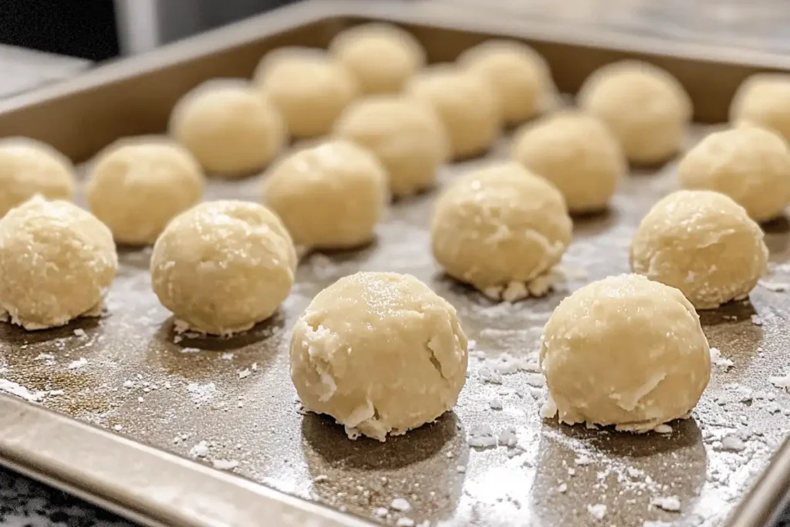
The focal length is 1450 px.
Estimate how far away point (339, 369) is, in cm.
29.3
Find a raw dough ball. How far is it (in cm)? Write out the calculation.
Location: (379, 355)
Endpoints: (291, 347), (466, 361)
Apparent span = √((466 - 291)² + (361 - 347)²) = 176 px
True span ≈ 3.6 cm
Distance = focal length · true span / apparent span = 1450 · 3.6 / 176 = 29.7 cm
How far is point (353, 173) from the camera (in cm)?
38.9
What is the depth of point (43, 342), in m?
0.33
